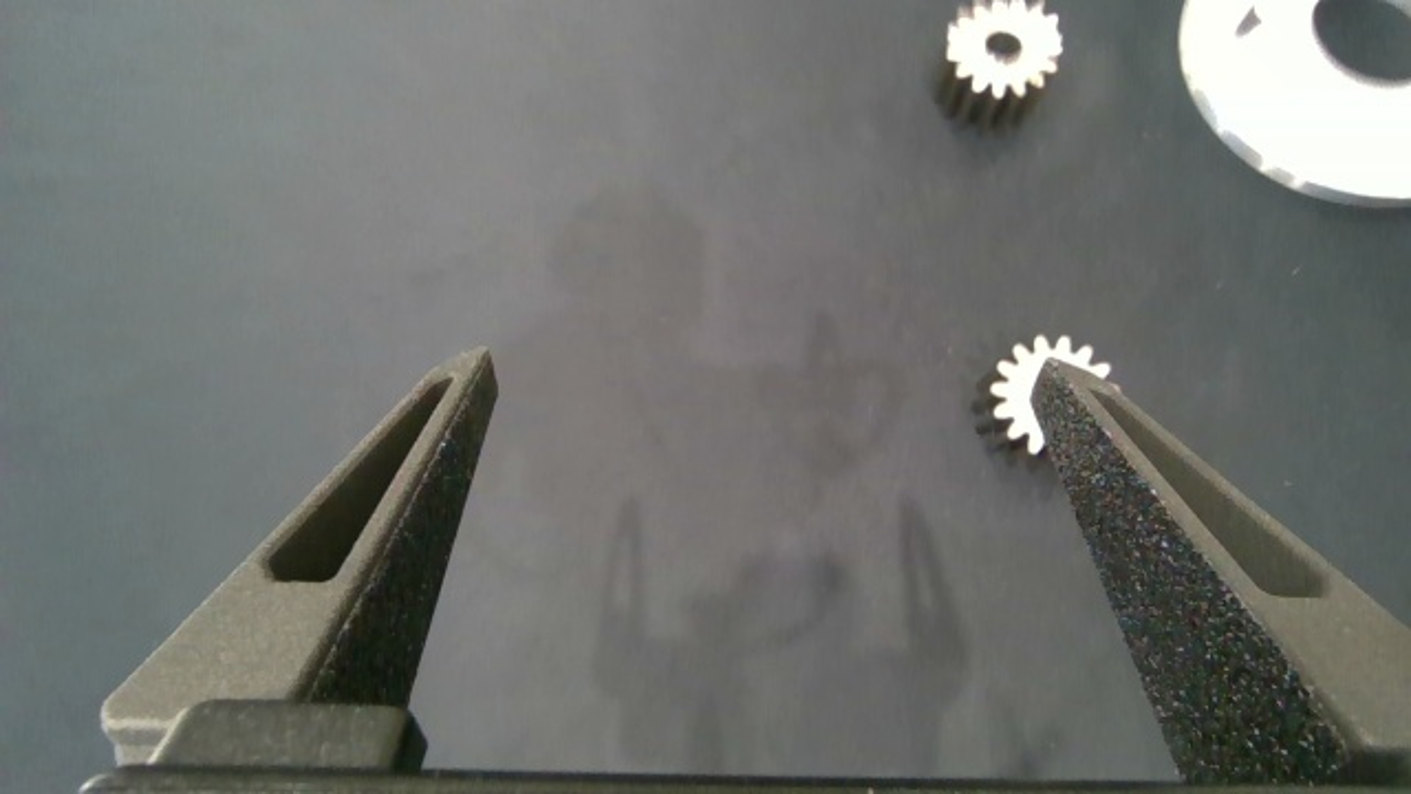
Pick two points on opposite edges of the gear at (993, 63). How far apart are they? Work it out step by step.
Physical size ~ 4.1 cm
Opposite edges: (946, 63), (1057, 63)
Size in pixels = 1057 - 946 = 111 px
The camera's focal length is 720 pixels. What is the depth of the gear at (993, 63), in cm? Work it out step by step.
Depth = focal length * physical size / size in pixels = 720 * 4.1 / 111 = 26.6 cm
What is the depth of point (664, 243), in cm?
28.8
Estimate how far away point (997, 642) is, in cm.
25.1
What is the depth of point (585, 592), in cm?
26.3
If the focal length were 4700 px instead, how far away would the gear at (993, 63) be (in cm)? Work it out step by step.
Depth = focal length * physical size / size in pixels = 4700 * 4.1 / 111 = 173.6 cm
